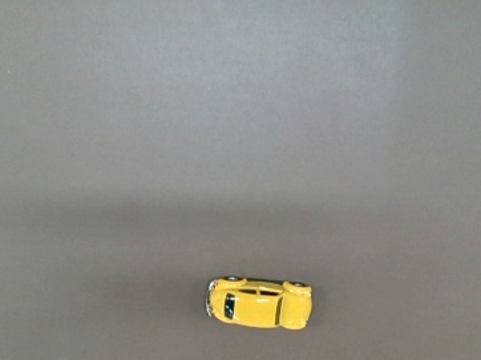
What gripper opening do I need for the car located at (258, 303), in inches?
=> Somewhere near 1.9in.
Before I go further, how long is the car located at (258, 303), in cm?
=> 10.9cm, roughly.
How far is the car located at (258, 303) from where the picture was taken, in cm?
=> Its depth is about 51.1cm.
